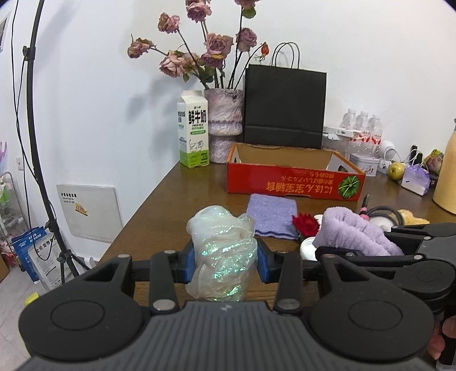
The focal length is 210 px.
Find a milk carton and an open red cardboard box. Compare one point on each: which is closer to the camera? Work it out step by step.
Milk carton: at (193, 131), depth ≈ 60.7 cm
Open red cardboard box: at (293, 177), depth ≈ 44.6 cm
Compare the depths: 44.6 < 60.7
Answer: open red cardboard box
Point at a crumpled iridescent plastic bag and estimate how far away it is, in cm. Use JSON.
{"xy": [222, 251], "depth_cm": 12.2}
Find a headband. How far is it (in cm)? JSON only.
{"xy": [353, 231], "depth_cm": 16.7}
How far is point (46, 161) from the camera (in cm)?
85.3
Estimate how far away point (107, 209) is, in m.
0.93
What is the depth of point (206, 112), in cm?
60.9
